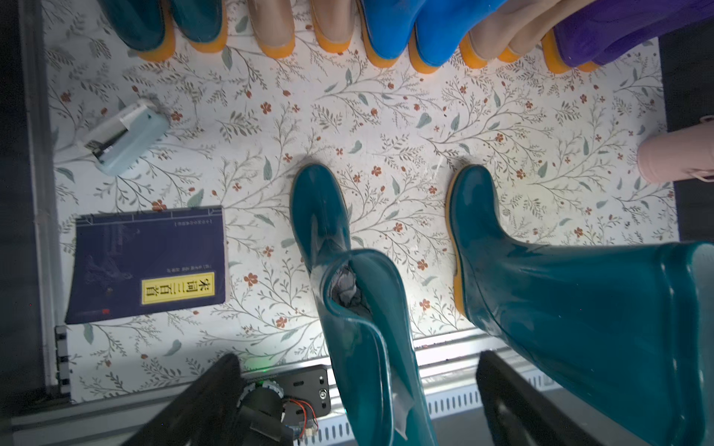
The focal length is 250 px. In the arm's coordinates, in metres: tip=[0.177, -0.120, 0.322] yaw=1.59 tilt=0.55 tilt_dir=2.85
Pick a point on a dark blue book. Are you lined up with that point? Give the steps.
Dark blue book: at (150, 259)
Where the gripper would land: (321, 267)
Gap right in the image ≈ -0.234 m
Gap up in the image ≈ 0.019 m
Image right, in the arm's axes = (cos(yaw), sin(yaw)) = (cos(1.59), sin(1.59)) = (-0.019, 1.000)
Image up, in the arm's axes = (-sin(yaw), cos(yaw)) = (-1.000, -0.019)
Move = gap right × image right + gap up × image up = -0.234 × (-0.019, 1.000) + 0.019 × (-1.000, -0.019) = (-0.015, -0.234) m
New position = tip + move = (0.177, -0.120) + (-0.015, -0.234) = (0.162, -0.354) m
Distance to move = √((-0.015)² + (-0.234)²) = 0.234 m
Lined up (within 0.02 m)? 0.234 ≥ 0.02, so no
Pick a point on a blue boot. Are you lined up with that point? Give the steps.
Blue boot: at (603, 313)
Where the gripper would land: (321, 267)
Gap right in the image ≈ 0.236 m
Gap up in the image ≈ -0.020 m
Image right, in the arm's axes = (cos(yaw), sin(yaw)) = (cos(1.59), sin(1.59)) = (-0.019, 1.000)
Image up, in the arm's axes = (-sin(yaw), cos(yaw)) = (-1.000, -0.019)
Move = gap right × image right + gap up × image up = 0.236 × (-0.019, 1.000) + (-0.020) × (-1.000, -0.019) = (0.016, 0.236) m
New position = tip + move = (0.177, -0.120) + (0.016, 0.236) = (0.193, 0.116) m
Distance to move = √(0.016² + 0.236²) = 0.237 m
Lined up (within 0.02 m)? 0.237 ≥ 0.02, so no
